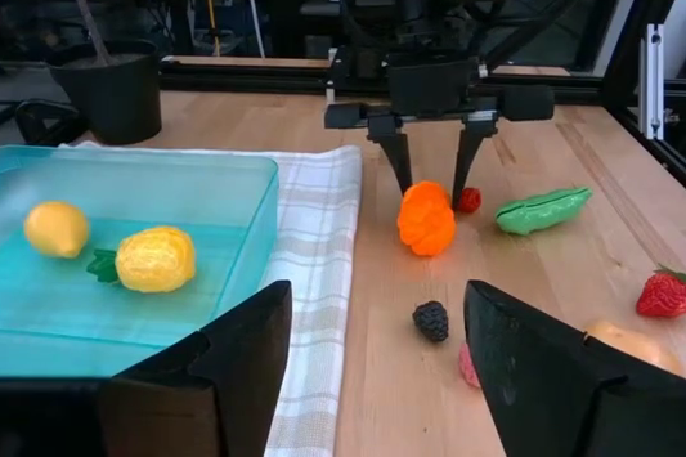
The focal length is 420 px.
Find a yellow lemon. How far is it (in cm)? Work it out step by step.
Pixel: (57, 225)
Edge pixels: (44, 254), (69, 203)
Size in pixels = sqrt((69 - 44)^2 + (254 - 203)^2) = 57 px
Real size ≈ 4.3 cm
Distance = focal length * real size / size in pixels = 420 * 4.3 / 57 = 31.7 cm
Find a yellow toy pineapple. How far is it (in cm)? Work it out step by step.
Pixel: (151, 263)
Edge pixels: (141, 232), (141, 291)
Size in pixels = 291 - 232 = 59 px
Real size ≈ 4.1 cm
Distance = focal length * real size / size in pixels = 420 * 4.1 / 59 = 29.2 cm
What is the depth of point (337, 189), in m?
0.414
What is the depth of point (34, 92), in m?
2.833
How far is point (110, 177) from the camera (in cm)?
36.3
